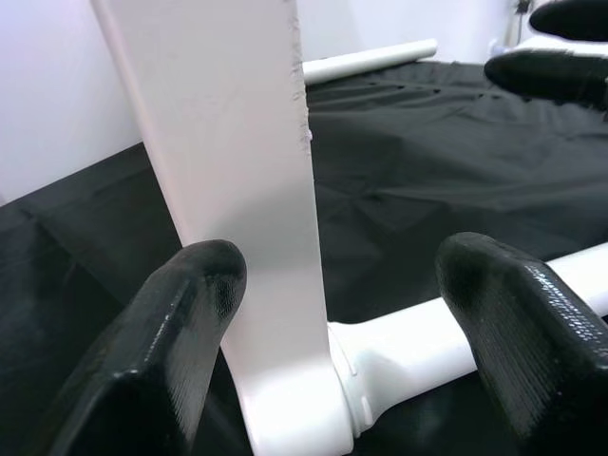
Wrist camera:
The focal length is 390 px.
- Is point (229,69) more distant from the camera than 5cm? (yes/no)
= yes
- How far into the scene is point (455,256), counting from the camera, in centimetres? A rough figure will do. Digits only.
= 9
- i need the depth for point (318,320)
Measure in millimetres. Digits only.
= 129
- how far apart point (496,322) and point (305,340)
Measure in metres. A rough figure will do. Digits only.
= 0.07
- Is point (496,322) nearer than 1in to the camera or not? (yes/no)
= no
